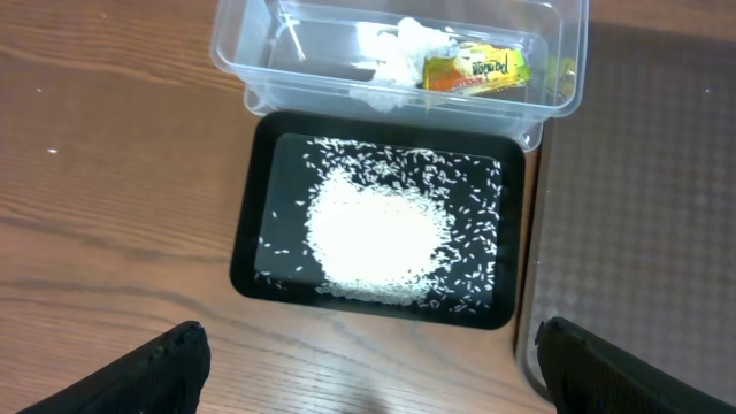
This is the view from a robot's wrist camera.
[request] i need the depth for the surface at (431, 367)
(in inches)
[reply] 14.7 in
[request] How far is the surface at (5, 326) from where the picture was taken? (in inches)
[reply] 15.4 in
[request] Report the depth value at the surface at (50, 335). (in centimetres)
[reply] 39.0 cm
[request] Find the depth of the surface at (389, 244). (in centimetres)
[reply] 39.3 cm
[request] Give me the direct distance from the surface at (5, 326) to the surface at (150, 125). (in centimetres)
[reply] 25.9 cm
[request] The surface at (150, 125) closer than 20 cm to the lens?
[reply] no
